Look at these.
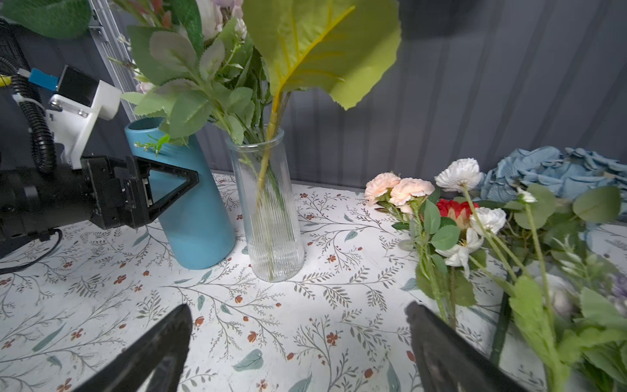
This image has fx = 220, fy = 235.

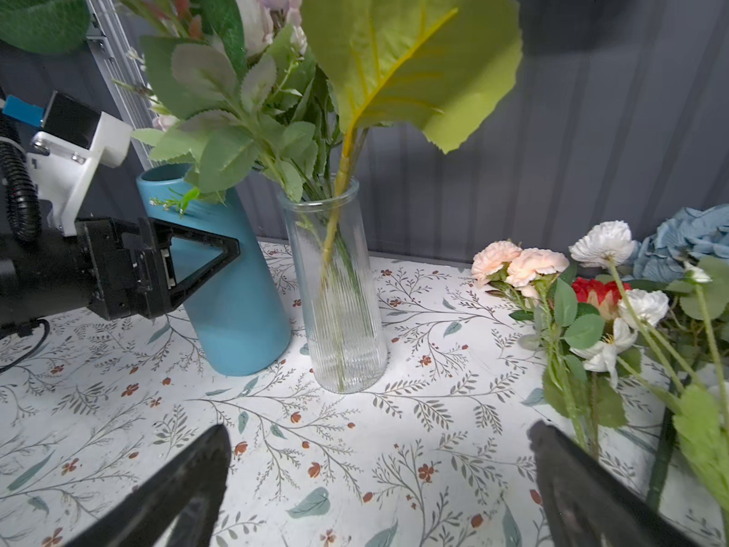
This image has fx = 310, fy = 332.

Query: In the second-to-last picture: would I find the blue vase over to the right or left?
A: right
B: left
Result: B: left
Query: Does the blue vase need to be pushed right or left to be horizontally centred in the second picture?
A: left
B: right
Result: B: right
